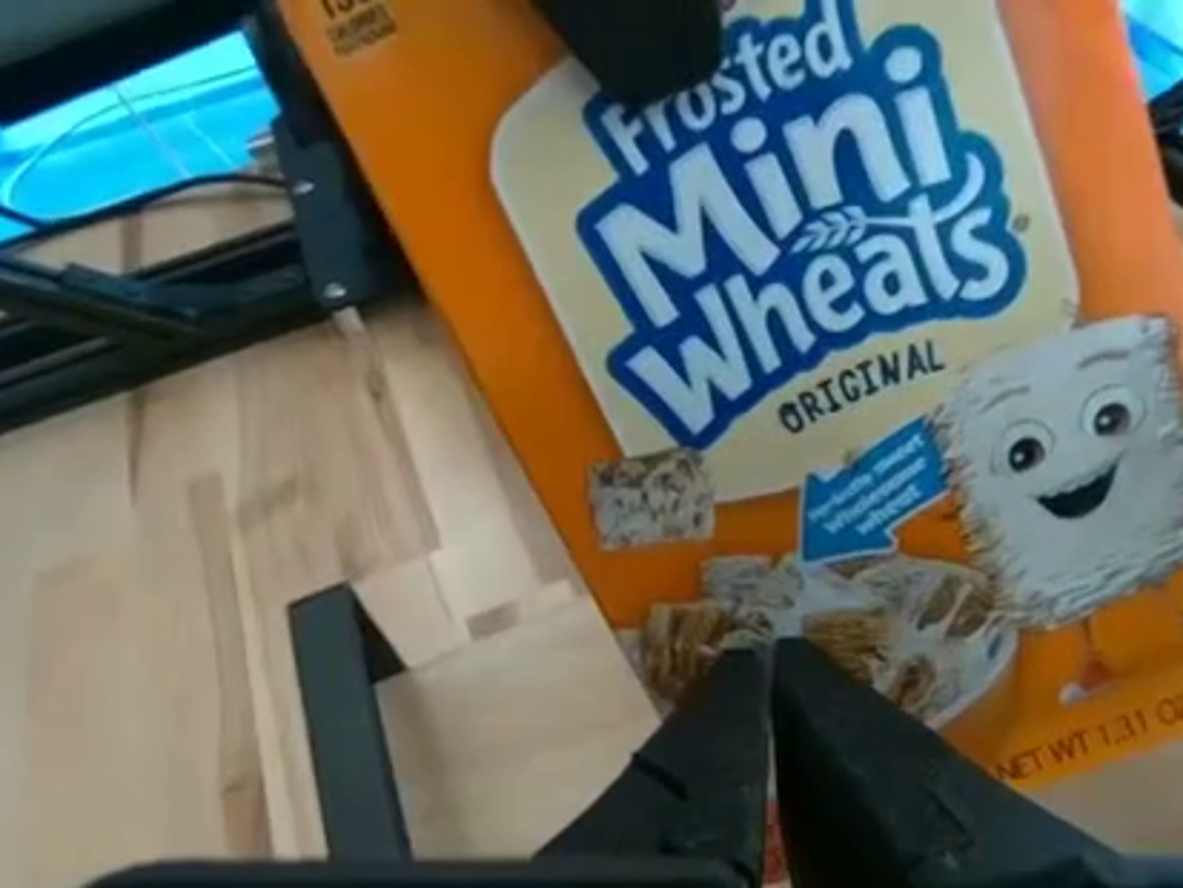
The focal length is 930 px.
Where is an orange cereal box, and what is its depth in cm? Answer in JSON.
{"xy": [812, 287], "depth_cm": 10.9}
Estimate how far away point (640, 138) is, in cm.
10.0
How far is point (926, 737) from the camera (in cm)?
7.7
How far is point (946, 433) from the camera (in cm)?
11.7
